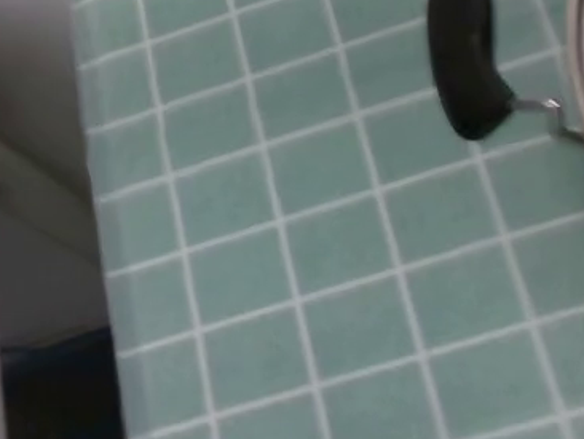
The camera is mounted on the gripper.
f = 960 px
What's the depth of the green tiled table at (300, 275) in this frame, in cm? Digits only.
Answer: 44.0
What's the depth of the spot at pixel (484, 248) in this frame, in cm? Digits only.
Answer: 41.8
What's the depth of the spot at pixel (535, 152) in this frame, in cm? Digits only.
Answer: 42.4
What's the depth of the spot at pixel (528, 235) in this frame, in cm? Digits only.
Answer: 41.3
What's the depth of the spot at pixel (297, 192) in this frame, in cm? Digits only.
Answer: 45.4
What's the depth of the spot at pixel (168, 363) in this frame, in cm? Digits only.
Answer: 44.5
